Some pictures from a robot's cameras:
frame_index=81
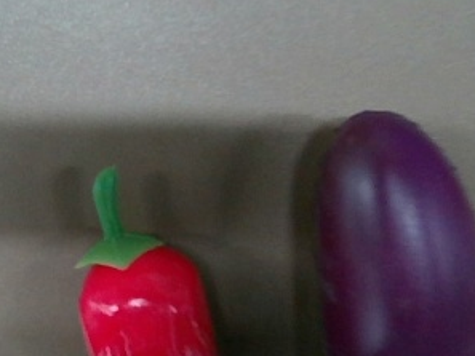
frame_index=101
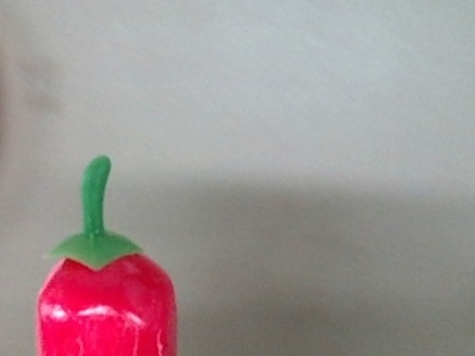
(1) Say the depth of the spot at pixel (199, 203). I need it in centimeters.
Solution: 33.4 cm
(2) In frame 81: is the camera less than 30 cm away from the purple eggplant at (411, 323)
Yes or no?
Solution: Yes
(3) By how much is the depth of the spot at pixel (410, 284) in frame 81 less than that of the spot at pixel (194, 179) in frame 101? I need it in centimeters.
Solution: 19.3 cm
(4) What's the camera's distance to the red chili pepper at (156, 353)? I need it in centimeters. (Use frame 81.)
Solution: 14.4 cm
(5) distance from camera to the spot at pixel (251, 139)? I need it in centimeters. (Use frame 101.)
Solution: 32.8 cm
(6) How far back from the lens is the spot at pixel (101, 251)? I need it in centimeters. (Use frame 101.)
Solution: 13.4 cm
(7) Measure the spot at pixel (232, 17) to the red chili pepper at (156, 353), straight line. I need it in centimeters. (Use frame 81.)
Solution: 8.4 cm
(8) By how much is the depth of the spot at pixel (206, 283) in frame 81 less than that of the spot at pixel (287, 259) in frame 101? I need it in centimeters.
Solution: 16.5 cm
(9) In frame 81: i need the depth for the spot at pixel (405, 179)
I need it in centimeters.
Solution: 14.0 cm
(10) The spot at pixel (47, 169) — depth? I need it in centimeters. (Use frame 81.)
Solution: 15.3 cm
